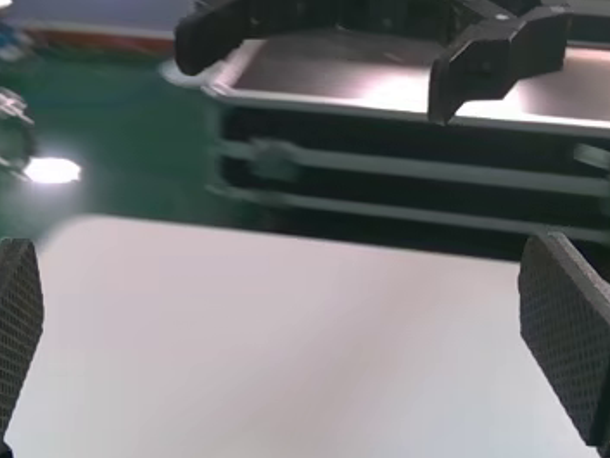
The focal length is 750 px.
### need distance the spot at pixel column 348, row 218 to the spot at pixel column 303, row 133
(Unit: meters) Use a full sentence.
The 3D distance between the spot at pixel column 348, row 218 and the spot at pixel column 303, row 133 comes to 0.28 meters.

### I want to know how far the spot at pixel column 282, row 265 is from the camera. (Unit: meters) Use a full sentence.
The spot at pixel column 282, row 265 is at a depth of 0.74 meters.

### What is the distance between the camera and the spot at pixel column 287, row 445? (Unit: meters) Use a full sentence.
Looking through the camera, the spot at pixel column 287, row 445 is about 0.55 meters away.

### In three-dimensional space, how far apart are the spot at pixel column 282, row 265 and the spot at pixel column 287, row 445? (Unit: meters) Use a full sentence.
The spot at pixel column 287, row 445 lies at a distance from the spot at pixel column 282, row 265 of about 0.23 meters.

### I'd like the distance from the camera to the spot at pixel column 590, row 54. (Unit: meters) Use a full sentence.
The z-distance from the camera to the spot at pixel column 590, row 54 is 2.19 meters.

### In this picture, how far from the camera is the spot at pixel column 348, row 218? (Unit: meters) Use a full sentence.
As far as I can tell, the spot at pixel column 348, row 218 is 2.04 meters from the camera.

### State how much farther from the camera the spot at pixel column 37, row 18 is than the spot at pixel column 303, row 133. (Unit: meters) Use a full sentence.
The spot at pixel column 37, row 18 sits deeper in the scene than the spot at pixel column 303, row 133, by 1.59 meters.

